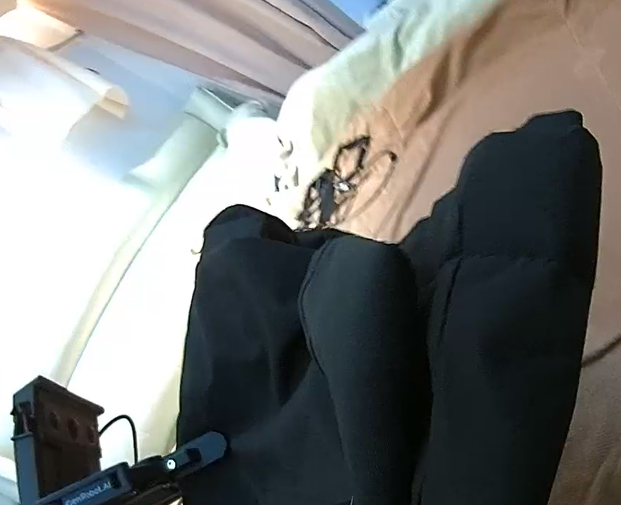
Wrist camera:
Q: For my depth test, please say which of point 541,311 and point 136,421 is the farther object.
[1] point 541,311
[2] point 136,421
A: 2
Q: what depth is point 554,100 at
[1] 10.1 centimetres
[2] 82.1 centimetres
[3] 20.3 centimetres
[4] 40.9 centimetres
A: 4
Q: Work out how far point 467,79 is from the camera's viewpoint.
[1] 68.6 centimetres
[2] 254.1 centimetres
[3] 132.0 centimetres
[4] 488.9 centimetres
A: 1
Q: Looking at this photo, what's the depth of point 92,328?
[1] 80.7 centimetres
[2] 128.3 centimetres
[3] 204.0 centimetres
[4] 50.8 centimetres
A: 2
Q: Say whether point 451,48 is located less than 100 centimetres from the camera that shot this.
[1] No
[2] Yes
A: 2
